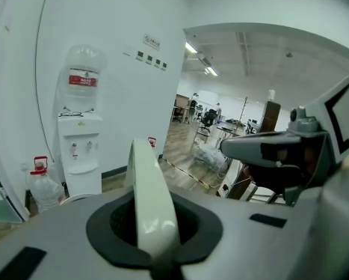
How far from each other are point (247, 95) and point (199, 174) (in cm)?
476.7

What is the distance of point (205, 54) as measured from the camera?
359.7 centimetres

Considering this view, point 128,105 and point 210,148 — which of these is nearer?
point 128,105

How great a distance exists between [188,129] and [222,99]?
2332 millimetres

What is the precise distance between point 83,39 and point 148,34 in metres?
0.63

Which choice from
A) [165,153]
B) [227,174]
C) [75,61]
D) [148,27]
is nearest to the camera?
[75,61]

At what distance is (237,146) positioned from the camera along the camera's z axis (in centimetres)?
13.3

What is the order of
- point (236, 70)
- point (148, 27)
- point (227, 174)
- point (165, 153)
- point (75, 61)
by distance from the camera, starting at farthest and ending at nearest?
point (236, 70) → point (165, 153) → point (227, 174) → point (148, 27) → point (75, 61)

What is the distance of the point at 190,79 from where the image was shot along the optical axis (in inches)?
182.49

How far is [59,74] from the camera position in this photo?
42.3cm

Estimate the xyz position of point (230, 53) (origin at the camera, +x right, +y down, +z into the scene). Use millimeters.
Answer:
(2047, -2868, 3179)

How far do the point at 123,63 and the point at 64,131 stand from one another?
2.409 feet

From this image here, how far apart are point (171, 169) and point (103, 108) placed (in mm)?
1272

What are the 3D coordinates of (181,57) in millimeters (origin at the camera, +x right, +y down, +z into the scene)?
(143, -1121, 1339)

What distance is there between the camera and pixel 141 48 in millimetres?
837

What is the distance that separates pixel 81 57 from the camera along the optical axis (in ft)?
1.27

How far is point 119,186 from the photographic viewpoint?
3.670 feet

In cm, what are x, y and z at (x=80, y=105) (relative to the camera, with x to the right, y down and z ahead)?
(-55.6, -20.3, 50.9)

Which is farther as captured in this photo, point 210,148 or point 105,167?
point 210,148

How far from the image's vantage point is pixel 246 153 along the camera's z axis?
12.5cm

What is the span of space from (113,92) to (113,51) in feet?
1.14

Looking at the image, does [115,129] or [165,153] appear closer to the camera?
[115,129]

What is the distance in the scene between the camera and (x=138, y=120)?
1179mm
